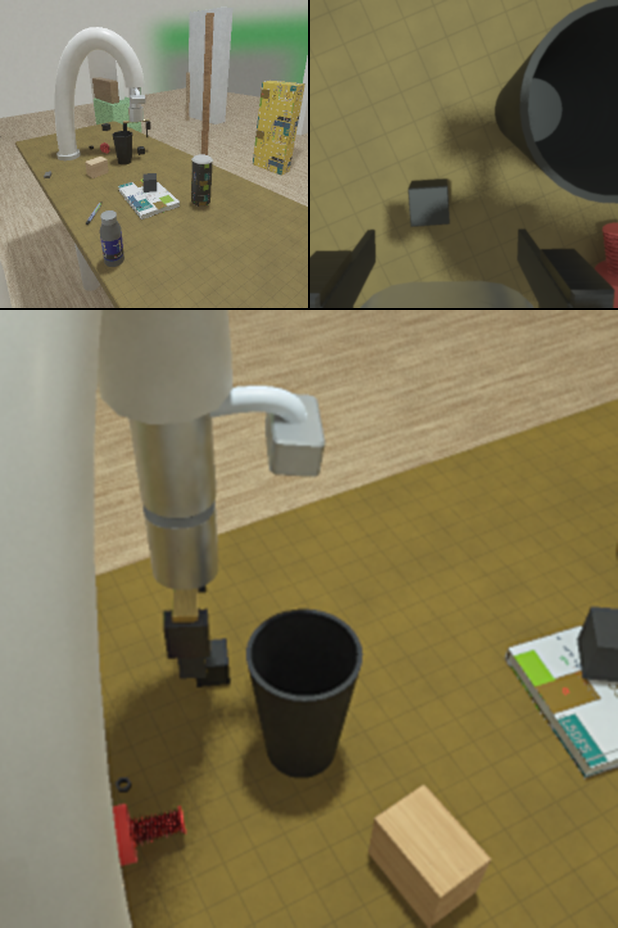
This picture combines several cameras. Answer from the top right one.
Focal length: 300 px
How far past the fingertips, in the pointing direction, is the block at pixel x=428, y=202? 0.038 m
How much should the hand move in the plane at right angles to the fingers to point right at the block at pixel x=428, y=202? 0.012 m to the left; 0.013 m up
